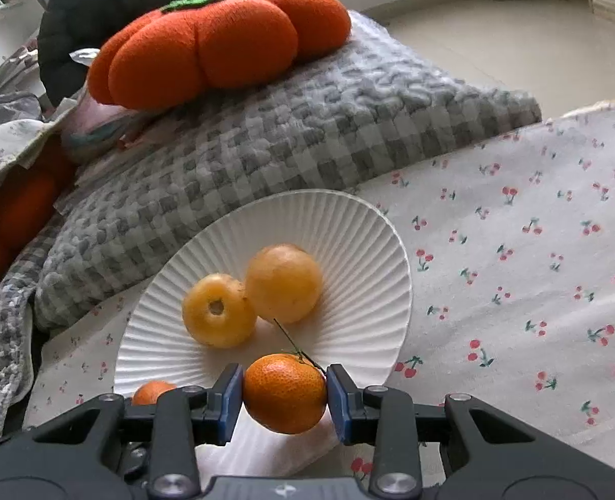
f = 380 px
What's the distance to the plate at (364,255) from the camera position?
approx. 227 millimetres
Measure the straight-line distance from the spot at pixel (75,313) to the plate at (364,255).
approx. 359 millimetres
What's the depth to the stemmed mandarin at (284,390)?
approx. 121 millimetres
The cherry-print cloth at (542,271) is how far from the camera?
approx. 205 millimetres
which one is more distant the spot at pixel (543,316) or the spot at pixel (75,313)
the spot at pixel (75,313)
